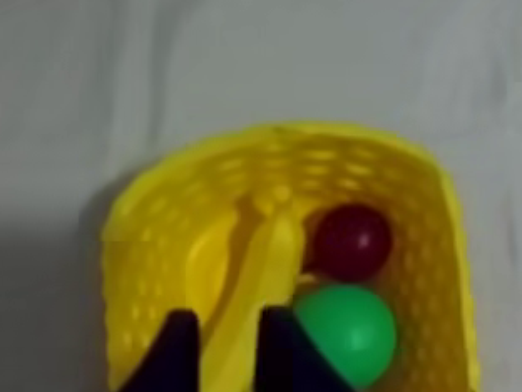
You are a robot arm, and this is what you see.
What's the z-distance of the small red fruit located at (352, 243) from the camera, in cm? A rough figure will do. 38 cm
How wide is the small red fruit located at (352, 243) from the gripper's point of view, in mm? 49 mm
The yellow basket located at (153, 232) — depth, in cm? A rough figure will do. 37 cm
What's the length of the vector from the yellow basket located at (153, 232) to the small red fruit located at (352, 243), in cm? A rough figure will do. 12 cm
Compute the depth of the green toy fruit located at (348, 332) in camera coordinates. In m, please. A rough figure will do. 0.34 m
